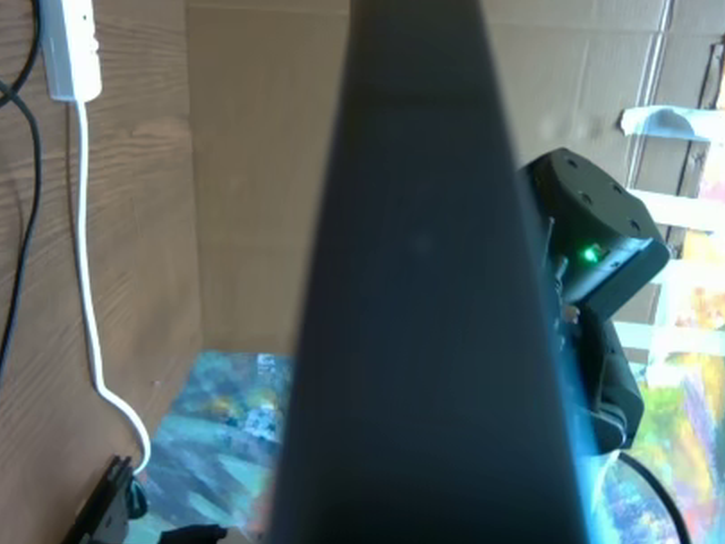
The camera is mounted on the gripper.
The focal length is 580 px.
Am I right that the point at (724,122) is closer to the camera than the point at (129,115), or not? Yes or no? no
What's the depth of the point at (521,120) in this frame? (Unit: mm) 968 millimeters
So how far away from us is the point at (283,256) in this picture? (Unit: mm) 1027 millimeters
